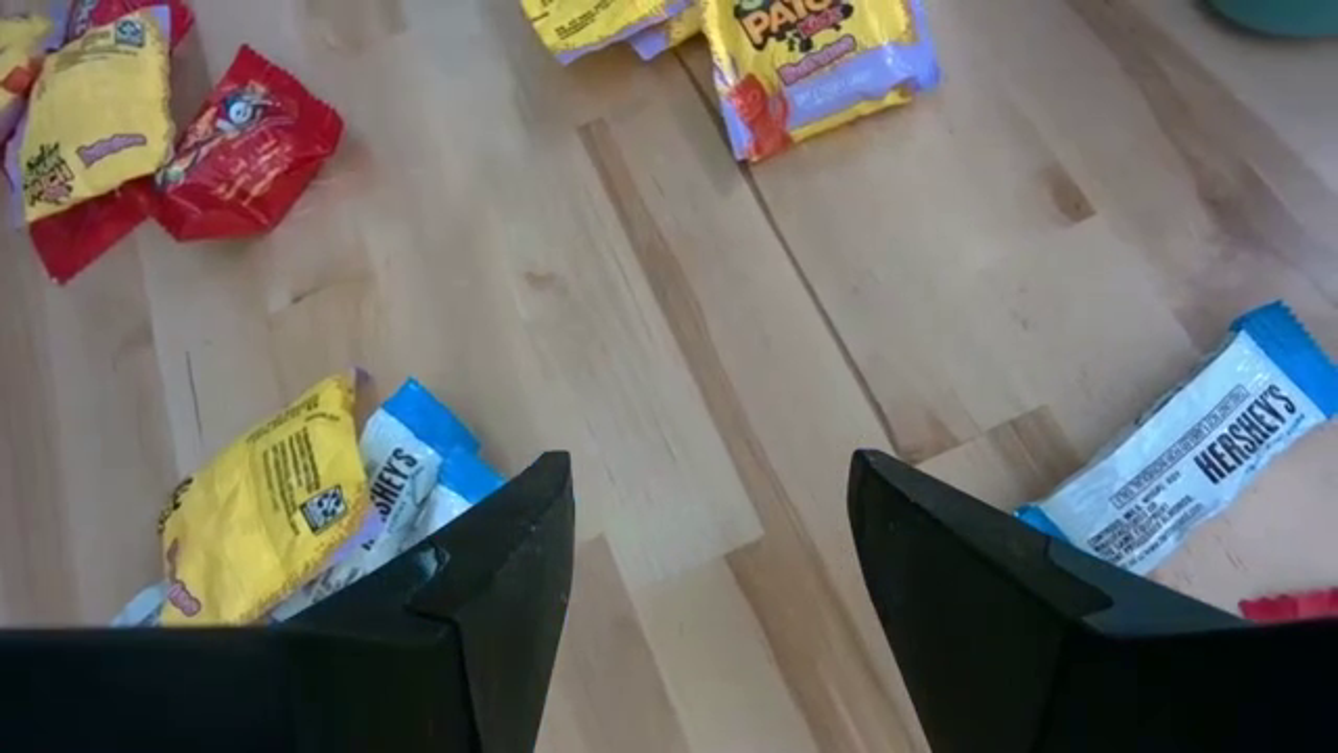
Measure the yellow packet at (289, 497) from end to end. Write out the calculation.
Actual size ≈ 6.8 cm
Endpoints: (167, 591), (358, 445)
Apparent size = √((358 − 167)² + (591 − 445)²) = 240 px
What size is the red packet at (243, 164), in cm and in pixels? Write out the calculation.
Actual size ≈ 7.3 cm
Endpoints: (193, 239), (299, 82)
Apparent size = √((299 − 193)² + (239 − 82)²) = 189 px
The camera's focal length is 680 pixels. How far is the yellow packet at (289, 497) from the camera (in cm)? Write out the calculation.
Distance = focal length × actual size ÷ apparent size = 680 × 6.8 ÷ 240 = 19.3 cm
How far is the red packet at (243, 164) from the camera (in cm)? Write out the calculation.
Distance = focal length × actual size ÷ apparent size = 680 × 7.3 ÷ 189 = 26.3 cm
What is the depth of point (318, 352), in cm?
23.9
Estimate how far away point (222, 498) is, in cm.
19.7
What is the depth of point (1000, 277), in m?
0.203
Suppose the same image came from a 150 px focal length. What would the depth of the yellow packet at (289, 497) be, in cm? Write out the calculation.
Distance = focal length × actual size ÷ apparent size = 150 × 6.8 ÷ 240 = 4.2 cm
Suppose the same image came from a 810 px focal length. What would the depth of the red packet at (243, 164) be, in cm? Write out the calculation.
Distance = focal length × actual size ÷ apparent size = 810 × 7.3 ÷ 189 = 31.3 cm
